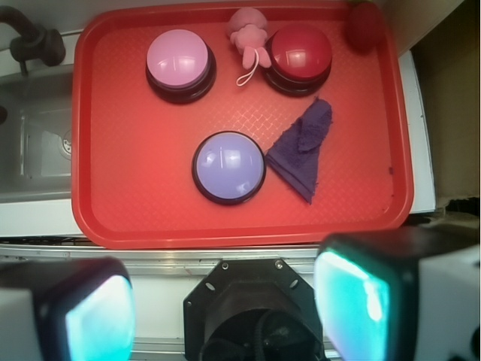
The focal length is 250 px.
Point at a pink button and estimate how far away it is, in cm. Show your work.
Pixel: (178, 60)
Endpoints: (147, 65), (208, 52)
Apparent size = √((208 - 147)² + (65 - 52)²) = 62 px
Physical size ≈ 7.2 cm
Depth = focal length · physical size / apparent size = 250 · 7.2 / 62 = 29.0 cm
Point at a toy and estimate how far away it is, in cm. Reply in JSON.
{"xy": [249, 34], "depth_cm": 27.6}
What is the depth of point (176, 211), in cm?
29.7
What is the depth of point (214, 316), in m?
0.229
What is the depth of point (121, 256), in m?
0.291
